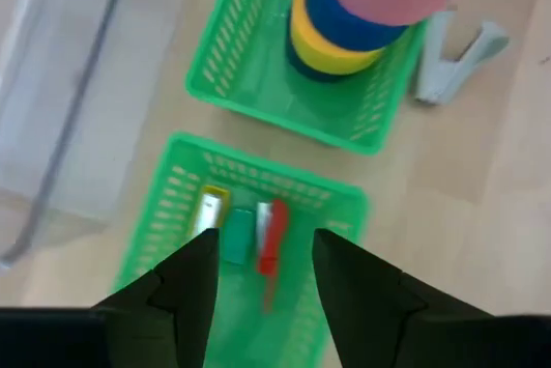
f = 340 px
Relative to the gripper, is the green basket near 278,338 on the left? Reply YES or NO.
NO
You're looking through the wrist camera. How would you move to aim straight at the pink tape roll near 386,9? (Unit: cm)
right 5.9 centimetres / up 7.8 centimetres
After going 10 centimetres forward, am I still short of the pink tape roll near 386,9? Reply YES or NO.
NO
on the wrist cam picture how far up or down is the green basket near 278,338 from where the fingers aim
(Unit: cm)
down 11.7 centimetres
